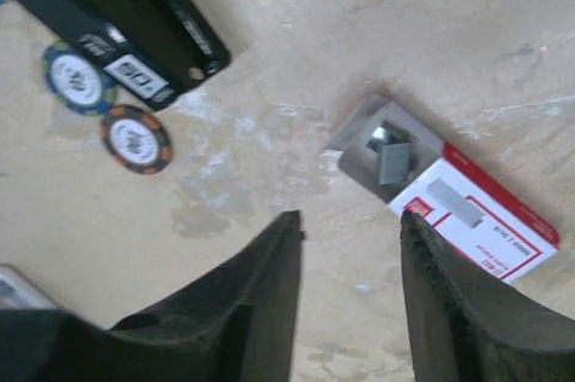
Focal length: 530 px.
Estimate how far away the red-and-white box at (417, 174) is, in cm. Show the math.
True size ≈ 10.5 cm
Opposite edges: (348, 119), (534, 267)
Apparent size = √((534 − 348)² + (267 − 119)²) = 238 px
Depth = focal length × true size ÷ apparent size = 530 × 10.5 ÷ 238 = 23.4 cm
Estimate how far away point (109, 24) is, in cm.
18.8
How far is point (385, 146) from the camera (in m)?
0.227
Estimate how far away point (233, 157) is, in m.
0.262
